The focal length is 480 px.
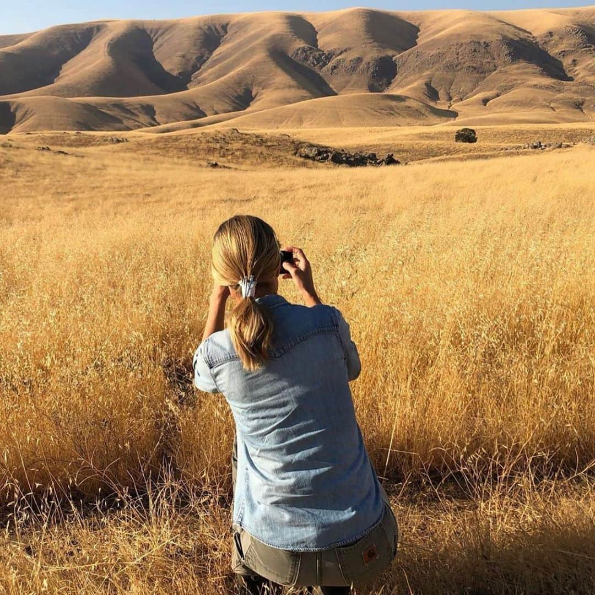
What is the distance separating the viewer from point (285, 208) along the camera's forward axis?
12281 mm

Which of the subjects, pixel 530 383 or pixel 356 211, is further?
pixel 356 211

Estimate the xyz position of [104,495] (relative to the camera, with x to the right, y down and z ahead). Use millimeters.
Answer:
(-991, 1016, 2492)

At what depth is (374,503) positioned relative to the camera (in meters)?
1.59

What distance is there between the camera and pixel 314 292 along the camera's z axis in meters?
1.83

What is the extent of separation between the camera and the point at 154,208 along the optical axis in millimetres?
14648

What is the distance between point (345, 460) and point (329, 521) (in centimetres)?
19

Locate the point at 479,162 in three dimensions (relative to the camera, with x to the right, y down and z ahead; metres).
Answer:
(7.85, -5.83, 20.88)

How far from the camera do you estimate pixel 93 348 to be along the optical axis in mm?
3309

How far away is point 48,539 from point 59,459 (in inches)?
21.4

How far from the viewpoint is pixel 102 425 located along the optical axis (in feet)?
8.64

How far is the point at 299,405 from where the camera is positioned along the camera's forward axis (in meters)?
1.50

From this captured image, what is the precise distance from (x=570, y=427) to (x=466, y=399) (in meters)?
0.54

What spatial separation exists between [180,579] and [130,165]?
2583 cm

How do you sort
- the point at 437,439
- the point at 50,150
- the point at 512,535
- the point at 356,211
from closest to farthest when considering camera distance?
the point at 512,535, the point at 437,439, the point at 356,211, the point at 50,150

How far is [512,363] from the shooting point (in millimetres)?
3062

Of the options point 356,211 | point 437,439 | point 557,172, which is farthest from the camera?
point 557,172

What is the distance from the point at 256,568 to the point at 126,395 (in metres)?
1.53

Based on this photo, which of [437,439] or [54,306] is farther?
[54,306]

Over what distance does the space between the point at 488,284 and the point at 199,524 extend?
3077 mm

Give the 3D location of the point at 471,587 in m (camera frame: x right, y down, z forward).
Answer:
(0.65, 1.08, 1.81)

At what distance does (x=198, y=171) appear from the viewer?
2362cm

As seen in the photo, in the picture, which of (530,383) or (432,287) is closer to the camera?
(530,383)
